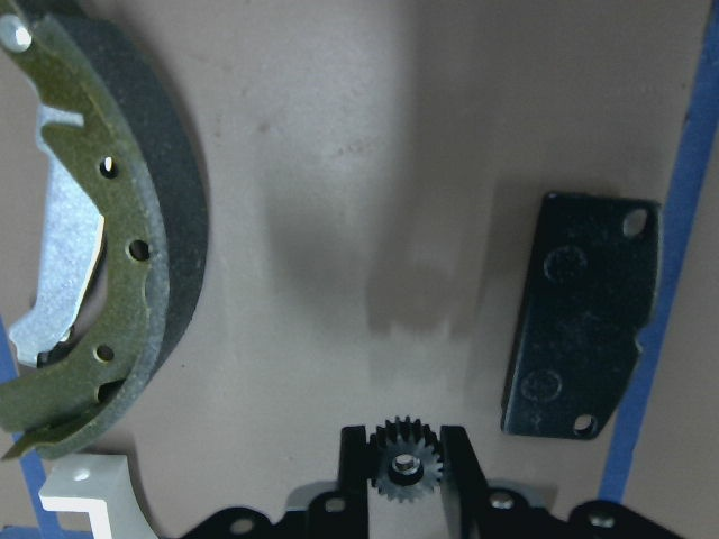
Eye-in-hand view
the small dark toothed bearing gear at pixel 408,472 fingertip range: 0.6 cm
